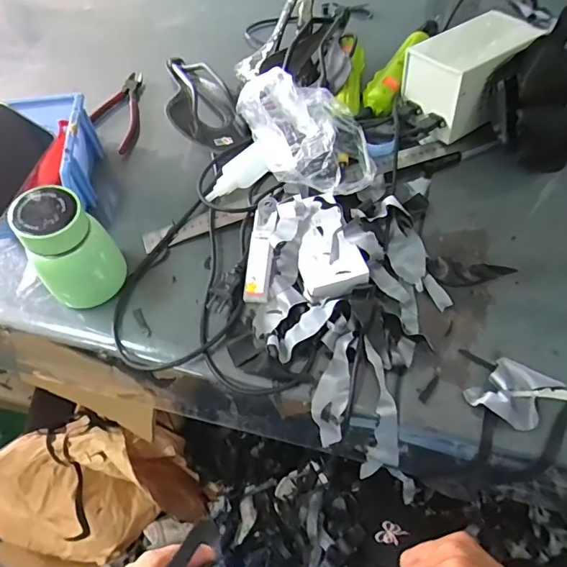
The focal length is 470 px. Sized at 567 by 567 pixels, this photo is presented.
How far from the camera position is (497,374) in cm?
44.9

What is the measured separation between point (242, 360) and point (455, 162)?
37.9cm

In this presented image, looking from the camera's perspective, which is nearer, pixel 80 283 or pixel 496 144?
pixel 80 283

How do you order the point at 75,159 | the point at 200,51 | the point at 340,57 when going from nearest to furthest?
the point at 75,159 < the point at 340,57 < the point at 200,51

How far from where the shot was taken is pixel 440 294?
504 mm

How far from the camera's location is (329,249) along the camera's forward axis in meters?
0.504

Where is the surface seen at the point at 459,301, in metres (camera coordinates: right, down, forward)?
(0.186, 0.019, 0.501)

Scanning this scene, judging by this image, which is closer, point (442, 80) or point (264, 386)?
point (264, 386)

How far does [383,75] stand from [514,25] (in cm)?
18.8

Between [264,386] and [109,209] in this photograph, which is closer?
[264,386]

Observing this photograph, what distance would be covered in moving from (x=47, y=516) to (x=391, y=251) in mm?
959

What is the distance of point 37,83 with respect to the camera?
0.750 meters

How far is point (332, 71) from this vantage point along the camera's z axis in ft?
2.105

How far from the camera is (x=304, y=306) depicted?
496 mm

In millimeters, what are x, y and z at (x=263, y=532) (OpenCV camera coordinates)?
(-39, 487, 928)

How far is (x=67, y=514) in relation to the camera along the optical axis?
3.293 ft

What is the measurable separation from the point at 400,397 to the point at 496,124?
1.154 feet

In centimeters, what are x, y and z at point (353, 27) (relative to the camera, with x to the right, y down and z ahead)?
(10.5, -38.3, 71.0)

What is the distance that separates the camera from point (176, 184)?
690 millimetres

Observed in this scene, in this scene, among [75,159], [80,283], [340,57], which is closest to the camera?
[80,283]

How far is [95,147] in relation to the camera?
62.7 cm

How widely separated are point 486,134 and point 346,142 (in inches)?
6.76

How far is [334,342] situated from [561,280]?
0.411 m
